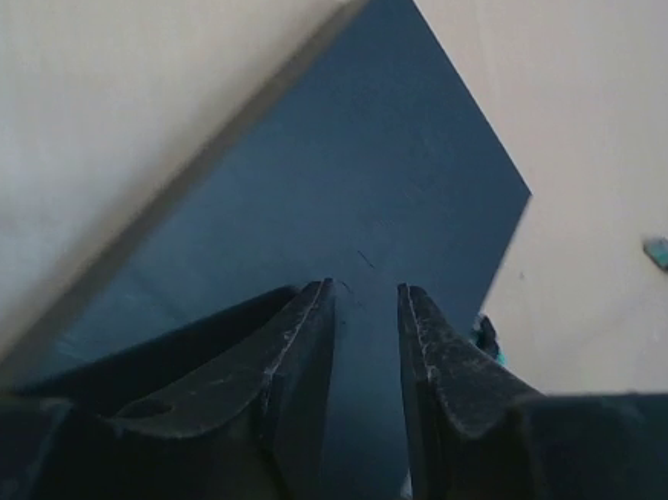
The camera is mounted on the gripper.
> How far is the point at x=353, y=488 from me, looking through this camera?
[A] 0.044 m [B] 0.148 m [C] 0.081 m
B
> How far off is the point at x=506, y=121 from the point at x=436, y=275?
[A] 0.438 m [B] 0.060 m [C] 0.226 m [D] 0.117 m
D
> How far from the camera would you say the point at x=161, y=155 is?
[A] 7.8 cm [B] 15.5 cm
B
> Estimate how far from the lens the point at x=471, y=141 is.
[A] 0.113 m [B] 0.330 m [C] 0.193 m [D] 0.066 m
C
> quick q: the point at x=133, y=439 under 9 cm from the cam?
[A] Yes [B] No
A
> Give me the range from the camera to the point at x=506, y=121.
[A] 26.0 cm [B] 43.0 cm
A
